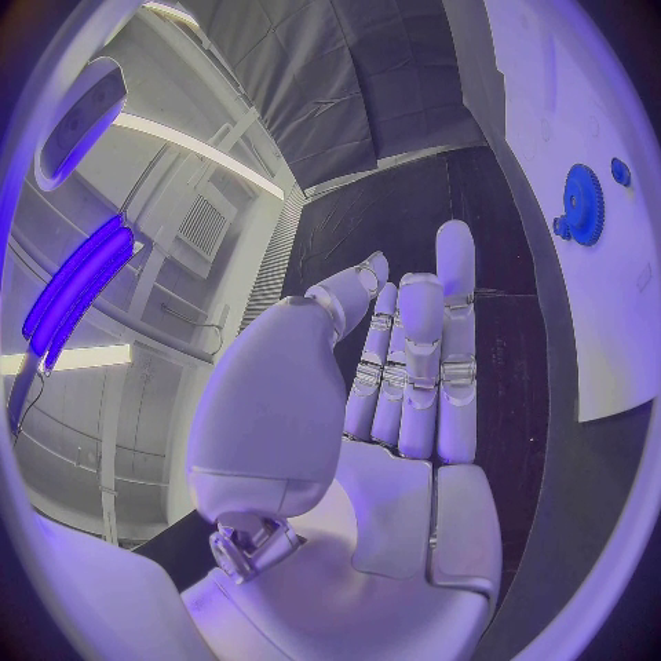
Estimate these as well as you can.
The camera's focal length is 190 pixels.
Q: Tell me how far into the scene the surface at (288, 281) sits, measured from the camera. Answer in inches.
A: Approximately 44.8 in.
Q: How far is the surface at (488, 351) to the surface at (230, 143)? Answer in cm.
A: It's about 254.6 cm.
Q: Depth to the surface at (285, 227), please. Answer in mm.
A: That's 1408 mm.
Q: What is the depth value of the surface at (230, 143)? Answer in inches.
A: Looks like 56.8 in.
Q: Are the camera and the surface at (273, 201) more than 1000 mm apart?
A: yes
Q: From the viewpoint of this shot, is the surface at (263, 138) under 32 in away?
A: no
